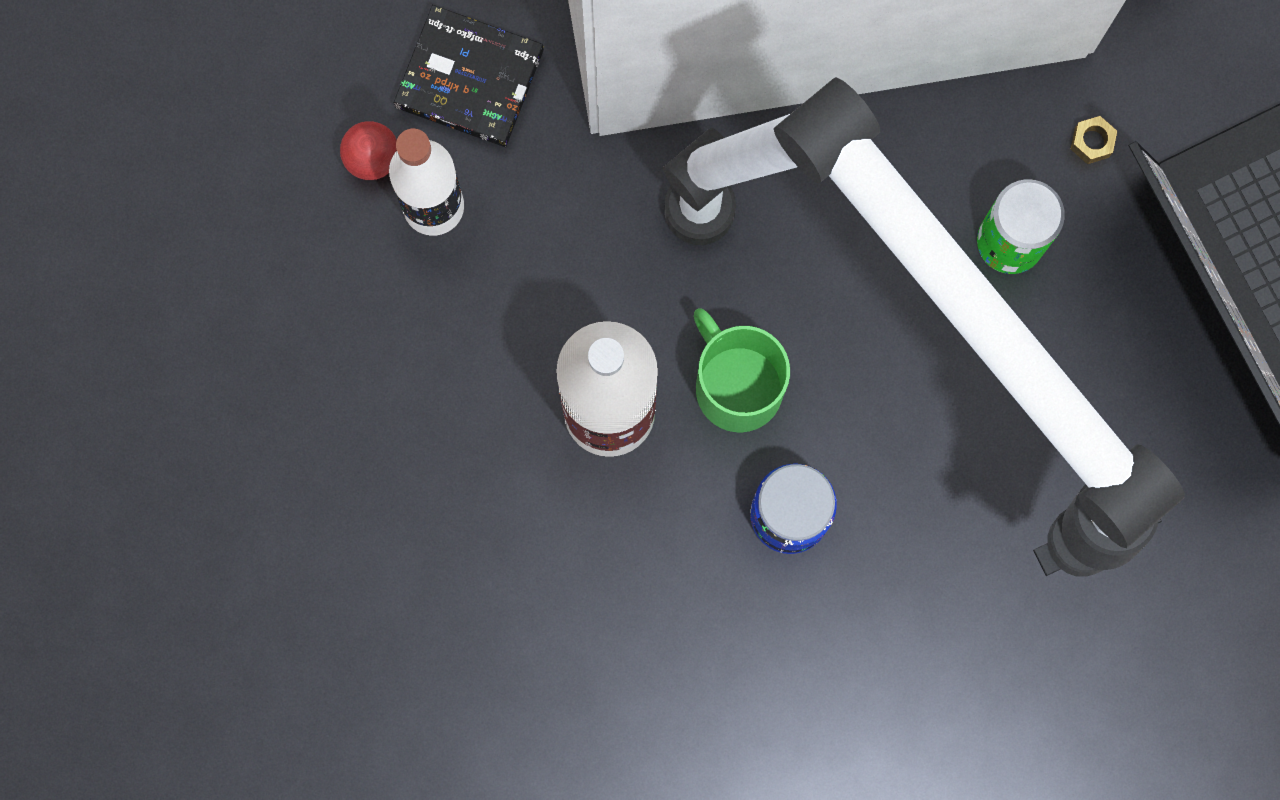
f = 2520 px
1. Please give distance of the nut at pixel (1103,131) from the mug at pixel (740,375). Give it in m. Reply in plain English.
Taking depth into account, the nut at pixel (1103,131) and the mug at pixel (740,375) are 0.43 metres apart.
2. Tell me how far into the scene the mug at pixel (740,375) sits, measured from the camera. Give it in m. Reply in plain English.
The camera is separated from the mug at pixel (740,375) by 2.43 metres.
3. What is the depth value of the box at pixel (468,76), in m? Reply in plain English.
The distance from the camera to the box at pixel (468,76) is 2.45 metres.
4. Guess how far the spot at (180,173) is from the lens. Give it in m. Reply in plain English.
The range from the camera to the spot at (180,173) is 2.46 metres.
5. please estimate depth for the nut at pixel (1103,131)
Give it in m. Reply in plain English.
Looking through the camera, the nut at pixel (1103,131) is about 2.46 metres away.
